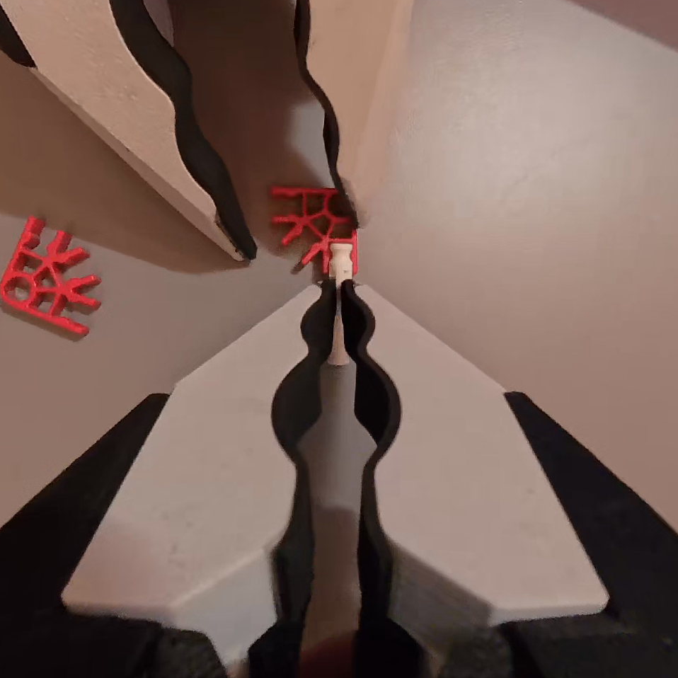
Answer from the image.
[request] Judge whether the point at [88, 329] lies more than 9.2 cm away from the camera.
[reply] Yes.
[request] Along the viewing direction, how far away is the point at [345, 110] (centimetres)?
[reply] 11.9 cm.
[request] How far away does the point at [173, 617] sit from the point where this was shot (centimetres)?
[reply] 6.3 cm.
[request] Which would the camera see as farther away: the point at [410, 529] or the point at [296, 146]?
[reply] The point at [296, 146].
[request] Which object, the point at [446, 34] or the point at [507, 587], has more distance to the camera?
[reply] The point at [446, 34].
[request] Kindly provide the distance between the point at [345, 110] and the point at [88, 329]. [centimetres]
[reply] 9.0 cm.
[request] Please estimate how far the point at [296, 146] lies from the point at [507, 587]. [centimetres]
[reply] 13.0 cm.
